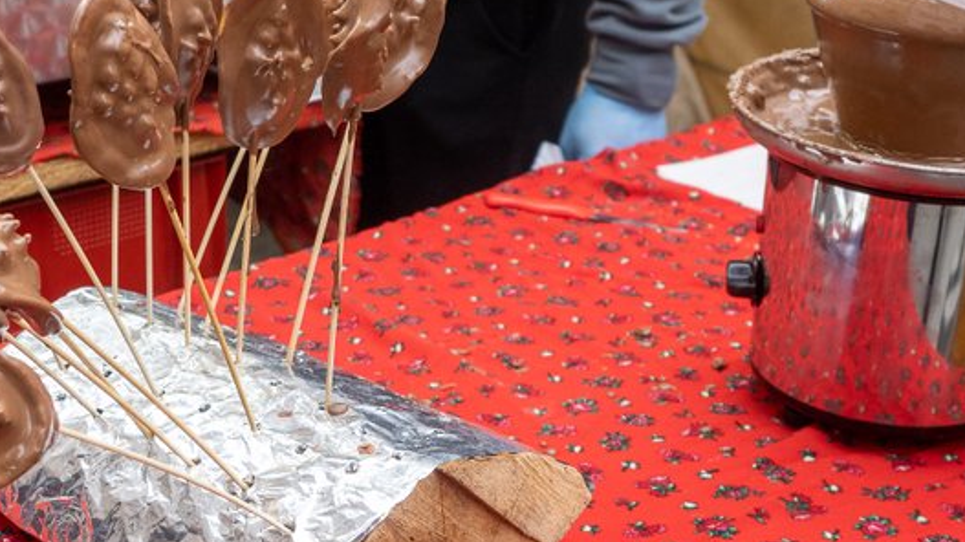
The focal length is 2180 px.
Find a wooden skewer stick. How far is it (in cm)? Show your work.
Location: (337, 268)
Edge pixels: (326, 411), (352, 118)
Apparent size = √((352 - 326)² + (411 - 118)²) = 294 px
Actual size ≈ 14.5 cm
Distance = focal length · actual size / apparent size = 2180 · 14.5 / 294 = 107.5 cm
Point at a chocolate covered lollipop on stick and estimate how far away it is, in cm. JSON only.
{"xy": [374, 61], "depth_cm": 106.0}
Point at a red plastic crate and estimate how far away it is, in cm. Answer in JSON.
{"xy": [61, 253], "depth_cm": 166.9}
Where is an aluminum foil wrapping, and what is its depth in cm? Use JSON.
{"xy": [198, 528], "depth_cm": 98.7}
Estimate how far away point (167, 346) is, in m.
1.102
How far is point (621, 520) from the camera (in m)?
1.097
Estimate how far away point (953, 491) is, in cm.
112.5
